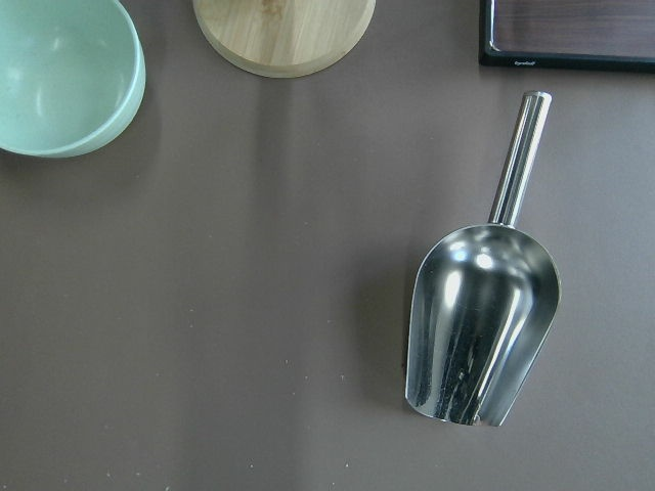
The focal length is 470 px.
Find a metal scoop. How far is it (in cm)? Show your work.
Position in the image: (485, 299)
Edge pixels: (441, 239), (557, 278)
Size in the image = √((557 − 441)² + (278 − 239)²) = 122 px
Physical size ≈ 8.1 cm
Distance = focal length × physical size ÷ size in the image = 470 × 8.1 ÷ 122 = 31.2 cm
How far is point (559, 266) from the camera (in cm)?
36.0
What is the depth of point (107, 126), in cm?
32.4
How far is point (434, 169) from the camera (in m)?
0.372
